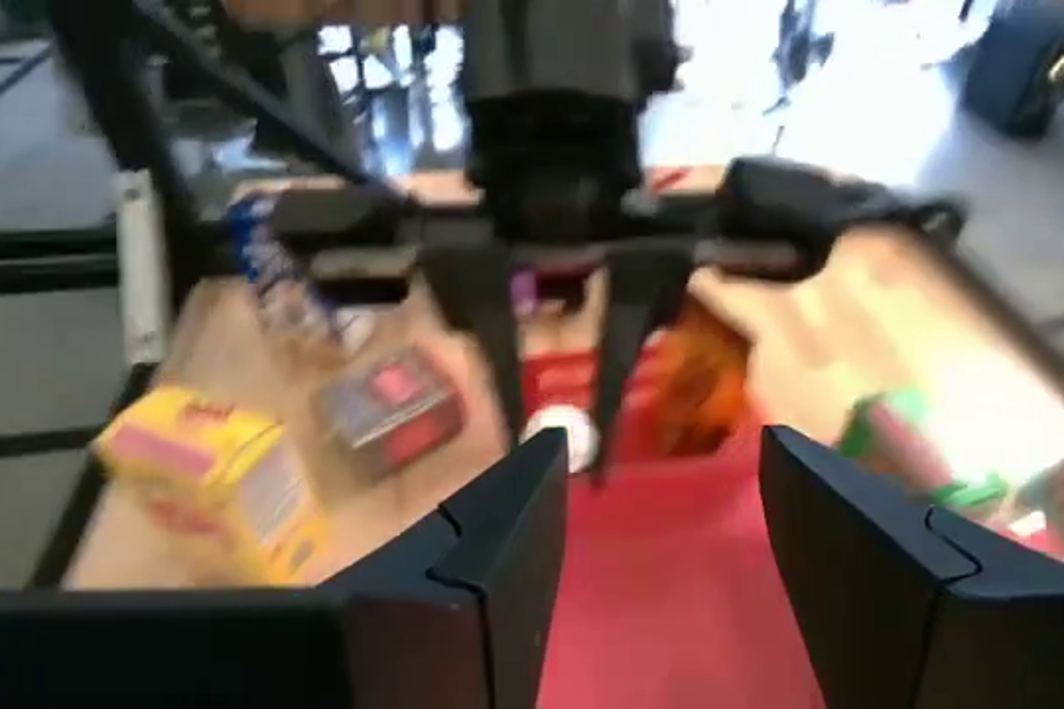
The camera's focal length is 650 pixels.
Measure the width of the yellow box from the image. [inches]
4.8 in
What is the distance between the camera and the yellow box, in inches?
11.1 in
